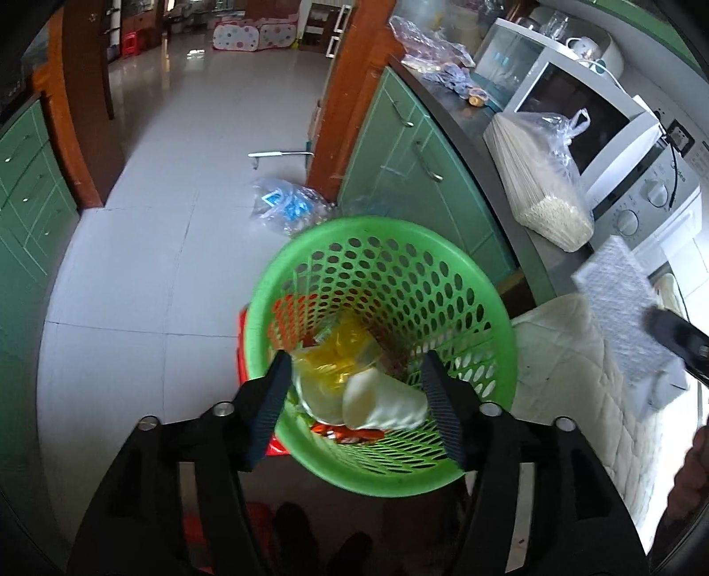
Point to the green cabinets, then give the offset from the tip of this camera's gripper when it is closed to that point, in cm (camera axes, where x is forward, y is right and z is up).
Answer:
[408,146], offset (41.2, 11.4, 34.5)

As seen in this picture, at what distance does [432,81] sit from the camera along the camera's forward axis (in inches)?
20.20

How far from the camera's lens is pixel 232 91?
1.600 metres

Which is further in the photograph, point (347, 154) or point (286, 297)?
point (347, 154)

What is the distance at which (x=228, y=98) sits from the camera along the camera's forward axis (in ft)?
5.013

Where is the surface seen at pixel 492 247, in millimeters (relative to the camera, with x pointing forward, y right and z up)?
(323, 178, 52)

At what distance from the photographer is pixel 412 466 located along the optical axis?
0.200 meters

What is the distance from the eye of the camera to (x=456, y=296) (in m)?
0.318

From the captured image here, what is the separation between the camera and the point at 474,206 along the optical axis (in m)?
0.353

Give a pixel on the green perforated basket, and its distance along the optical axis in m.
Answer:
[399, 283], 0.356 m

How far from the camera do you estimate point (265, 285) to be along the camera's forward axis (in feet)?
0.688

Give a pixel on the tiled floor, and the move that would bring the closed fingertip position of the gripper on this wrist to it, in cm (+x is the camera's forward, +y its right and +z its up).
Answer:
(155, 221), offset (79.2, -87.6, 31.8)

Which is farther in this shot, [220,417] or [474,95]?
[474,95]

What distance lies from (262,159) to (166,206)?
1.827 ft

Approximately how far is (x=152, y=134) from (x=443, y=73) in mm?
1696

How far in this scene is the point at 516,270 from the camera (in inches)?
11.38

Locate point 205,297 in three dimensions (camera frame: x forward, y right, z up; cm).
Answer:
(86.4, -53.9, -3.9)

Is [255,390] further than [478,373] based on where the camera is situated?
No

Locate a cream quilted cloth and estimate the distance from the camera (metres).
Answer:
[576,354], 0.199 metres

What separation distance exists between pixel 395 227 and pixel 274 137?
4.841 feet

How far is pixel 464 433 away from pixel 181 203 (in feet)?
4.317

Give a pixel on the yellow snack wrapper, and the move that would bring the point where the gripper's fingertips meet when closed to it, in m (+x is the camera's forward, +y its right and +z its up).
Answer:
(336,354), offset (0.195, -0.025, -0.048)

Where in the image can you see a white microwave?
(592, 132)
